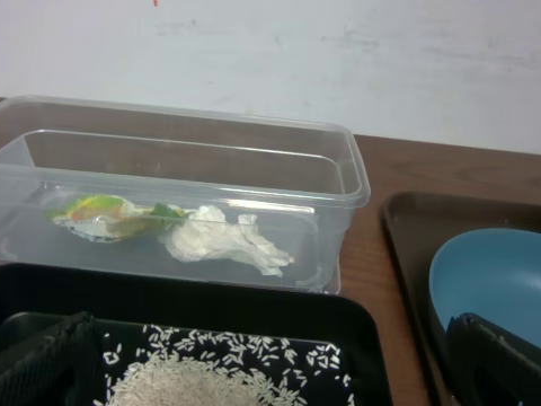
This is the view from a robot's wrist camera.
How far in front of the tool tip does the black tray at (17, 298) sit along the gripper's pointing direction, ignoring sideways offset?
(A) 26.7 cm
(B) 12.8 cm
B
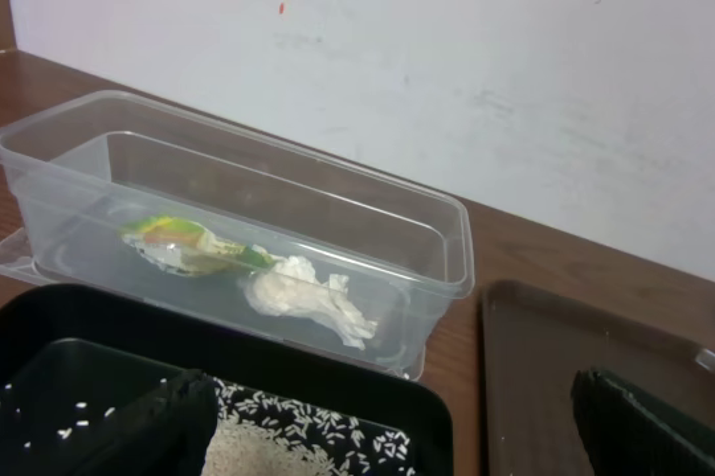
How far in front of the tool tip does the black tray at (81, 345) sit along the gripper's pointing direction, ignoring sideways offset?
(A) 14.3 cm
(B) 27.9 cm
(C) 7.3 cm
A
